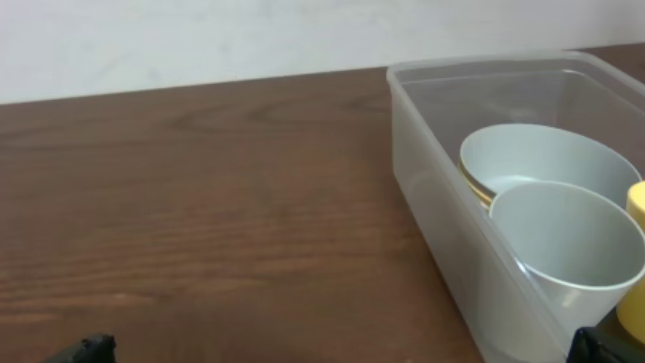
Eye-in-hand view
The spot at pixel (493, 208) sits 0.246m from the camera.
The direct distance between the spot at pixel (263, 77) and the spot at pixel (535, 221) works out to 0.419m.
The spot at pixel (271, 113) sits 0.531m from the camera.
